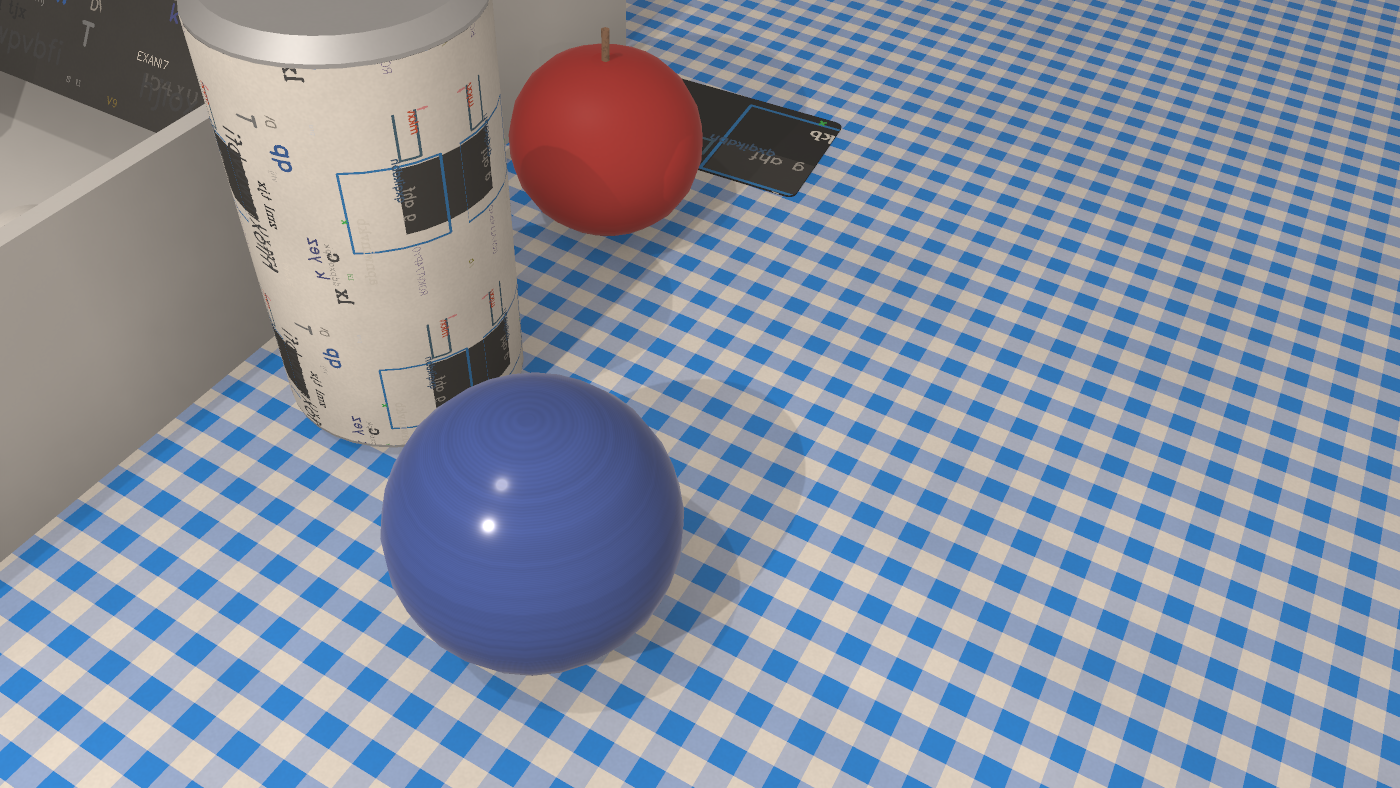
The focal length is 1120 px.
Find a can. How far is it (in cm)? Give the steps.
Position in the image: (368, 196)
Edges: (242, 227), (509, 204)
Size in the image = √((509 − 242)² + (227 − 204)²) = 268 px
Real size ≈ 6.2 cm
Depth = focal length × real size / size in the image = 1120 × 6.2 / 268 = 25.9 cm
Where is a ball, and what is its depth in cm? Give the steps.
Position in the image: (532, 524)
Edges: (518, 674), (545, 373)
Size in the image = √((545 − 518)² + (674 − 373)²) = 302 px
Real size ≈ 6.3 cm
Depth = focal length × real size / size in the image = 1120 × 6.3 / 302 = 23.4 cm
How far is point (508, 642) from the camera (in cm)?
22.6
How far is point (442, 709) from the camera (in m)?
0.255
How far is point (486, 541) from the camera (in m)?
0.218
